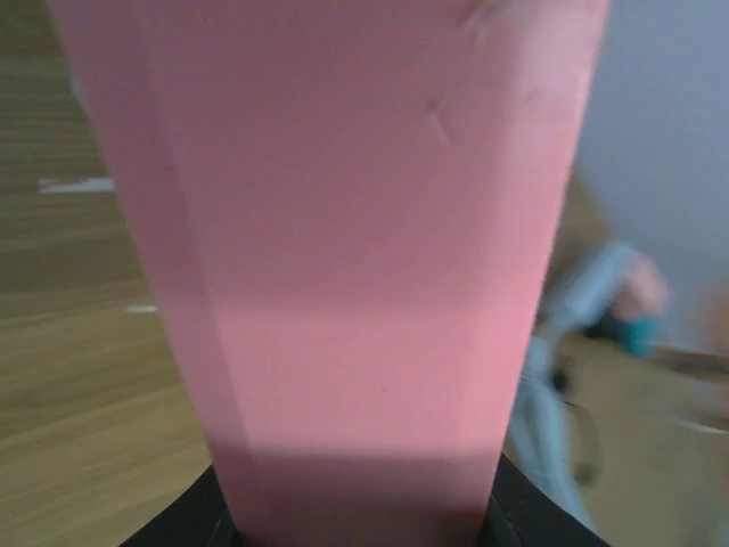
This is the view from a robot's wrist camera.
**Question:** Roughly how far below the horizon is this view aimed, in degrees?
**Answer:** 49

